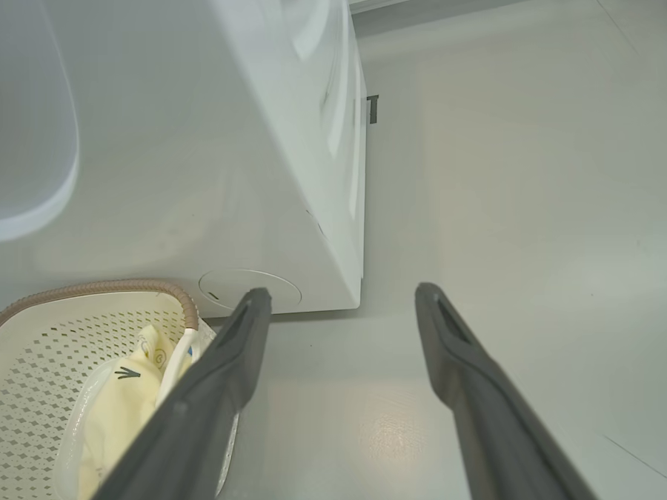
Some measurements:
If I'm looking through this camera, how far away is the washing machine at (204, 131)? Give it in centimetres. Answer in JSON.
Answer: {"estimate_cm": 21.1}
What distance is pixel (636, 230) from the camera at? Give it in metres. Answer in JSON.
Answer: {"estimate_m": 0.395}
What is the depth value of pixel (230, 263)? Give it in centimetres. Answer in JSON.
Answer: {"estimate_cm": 34.3}
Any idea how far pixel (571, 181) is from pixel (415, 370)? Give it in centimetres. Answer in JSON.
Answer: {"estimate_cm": 31.6}
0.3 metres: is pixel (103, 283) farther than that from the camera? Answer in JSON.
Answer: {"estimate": true}
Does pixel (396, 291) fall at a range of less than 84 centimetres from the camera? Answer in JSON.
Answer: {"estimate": true}
